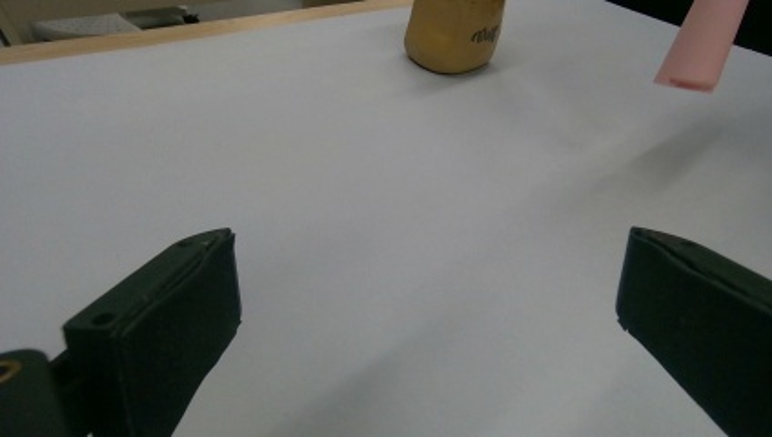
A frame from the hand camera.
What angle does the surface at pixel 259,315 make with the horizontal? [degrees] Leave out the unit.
0

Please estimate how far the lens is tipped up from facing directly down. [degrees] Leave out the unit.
46

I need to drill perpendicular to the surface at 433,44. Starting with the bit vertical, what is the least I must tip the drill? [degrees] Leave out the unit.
79

